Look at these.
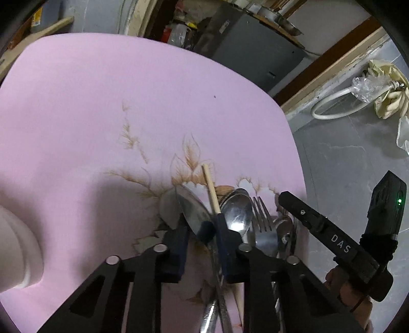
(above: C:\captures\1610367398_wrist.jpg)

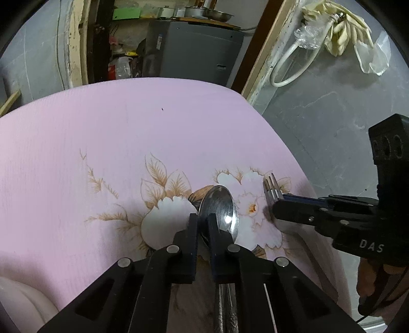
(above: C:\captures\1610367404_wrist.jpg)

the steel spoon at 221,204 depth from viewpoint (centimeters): 13.3
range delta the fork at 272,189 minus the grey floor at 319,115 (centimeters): -30.9
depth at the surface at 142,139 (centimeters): 15.7
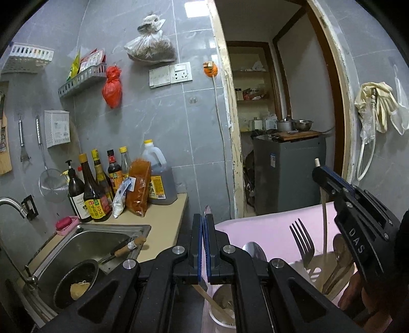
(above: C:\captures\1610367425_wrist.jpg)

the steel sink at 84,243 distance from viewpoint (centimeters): 43.9
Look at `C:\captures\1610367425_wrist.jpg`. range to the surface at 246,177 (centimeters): 171.8
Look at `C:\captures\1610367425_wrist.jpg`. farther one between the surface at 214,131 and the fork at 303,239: surface at 214,131
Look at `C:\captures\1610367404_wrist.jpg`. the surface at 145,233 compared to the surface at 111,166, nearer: surface at 145,233
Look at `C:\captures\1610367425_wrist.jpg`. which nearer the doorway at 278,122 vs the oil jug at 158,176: oil jug
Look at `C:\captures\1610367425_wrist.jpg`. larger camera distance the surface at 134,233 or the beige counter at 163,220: beige counter at 163,220
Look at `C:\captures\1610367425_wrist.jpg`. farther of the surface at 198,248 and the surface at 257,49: surface at 257,49
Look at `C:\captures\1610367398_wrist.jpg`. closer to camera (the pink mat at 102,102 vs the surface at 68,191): surface at 68,191
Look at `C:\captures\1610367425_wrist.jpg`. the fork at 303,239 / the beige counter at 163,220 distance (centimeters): 43.4
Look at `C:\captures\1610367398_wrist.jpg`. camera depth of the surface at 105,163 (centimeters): 11.1
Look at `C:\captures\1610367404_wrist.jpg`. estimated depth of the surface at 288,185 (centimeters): 17.7
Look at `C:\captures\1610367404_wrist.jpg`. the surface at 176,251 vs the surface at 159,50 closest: surface at 176,251
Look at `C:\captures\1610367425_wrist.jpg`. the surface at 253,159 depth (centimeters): 154.8
